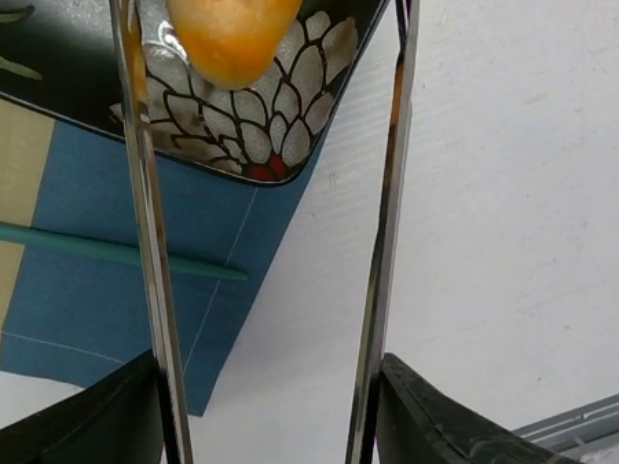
### How far do the arm's fingertips sit from the patterned dark plate at (314, 91) (centimeters)? No need to be exact. Format: JSON
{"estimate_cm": 12}

